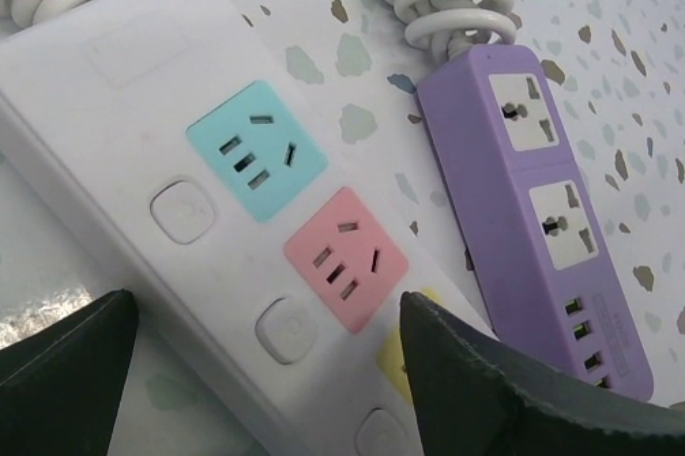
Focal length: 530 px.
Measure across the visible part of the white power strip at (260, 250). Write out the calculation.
Real size ≈ 7.2 cm
Edges: (164, 334), (349, 174)
Apparent size = sqrt((349 - 164)^2 + (334 - 174)^2) = 245 px
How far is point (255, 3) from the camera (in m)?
0.212
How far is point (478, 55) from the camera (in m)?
0.215
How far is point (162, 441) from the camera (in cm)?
14.7
